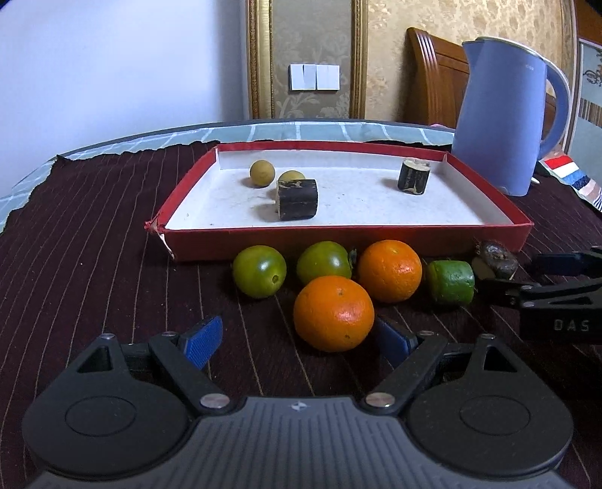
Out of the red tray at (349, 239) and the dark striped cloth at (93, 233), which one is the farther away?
the dark striped cloth
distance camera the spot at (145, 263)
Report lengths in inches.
8.1 inches
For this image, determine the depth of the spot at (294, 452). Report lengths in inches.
1.7 inches
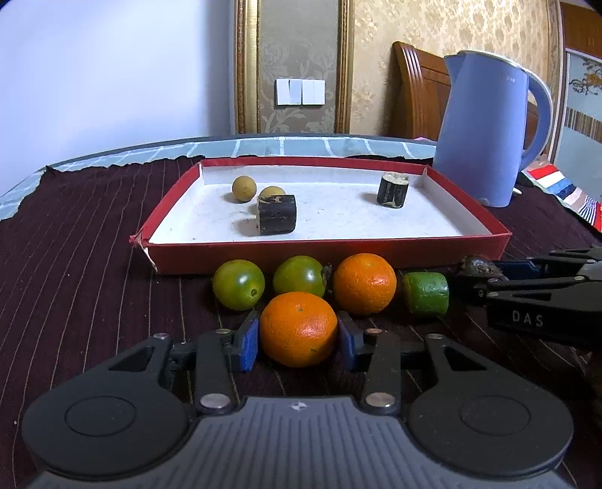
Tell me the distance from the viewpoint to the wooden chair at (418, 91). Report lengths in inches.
35.9 inches
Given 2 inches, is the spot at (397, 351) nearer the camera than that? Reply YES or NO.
NO
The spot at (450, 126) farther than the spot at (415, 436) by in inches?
12.2 inches
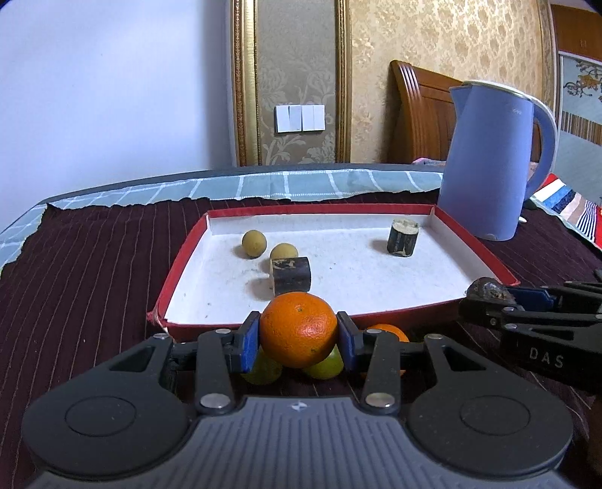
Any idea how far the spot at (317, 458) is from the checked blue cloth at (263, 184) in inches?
20.7 inches
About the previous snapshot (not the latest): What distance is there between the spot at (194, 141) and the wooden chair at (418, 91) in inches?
34.4 inches
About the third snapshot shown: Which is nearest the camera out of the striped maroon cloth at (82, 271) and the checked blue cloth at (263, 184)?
the striped maroon cloth
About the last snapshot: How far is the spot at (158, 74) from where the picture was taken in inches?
27.0 inches
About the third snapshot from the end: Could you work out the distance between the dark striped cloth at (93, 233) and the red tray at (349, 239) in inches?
10.1 inches
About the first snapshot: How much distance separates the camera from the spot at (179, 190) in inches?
9.1 inches
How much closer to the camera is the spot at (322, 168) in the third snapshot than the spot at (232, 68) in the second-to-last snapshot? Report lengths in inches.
4.3 inches
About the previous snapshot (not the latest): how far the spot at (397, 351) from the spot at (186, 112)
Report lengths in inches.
38.1 inches
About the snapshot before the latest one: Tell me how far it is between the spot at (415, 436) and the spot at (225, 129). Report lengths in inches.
39.4 inches
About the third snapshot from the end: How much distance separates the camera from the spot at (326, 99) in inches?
33.7 inches
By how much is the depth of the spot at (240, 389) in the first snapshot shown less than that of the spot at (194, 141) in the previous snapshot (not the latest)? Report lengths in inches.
17.8 inches
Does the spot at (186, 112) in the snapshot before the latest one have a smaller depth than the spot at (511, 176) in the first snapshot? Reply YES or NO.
NO
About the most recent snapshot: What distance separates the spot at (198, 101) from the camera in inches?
30.9 inches
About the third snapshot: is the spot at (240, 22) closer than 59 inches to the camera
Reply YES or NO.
YES
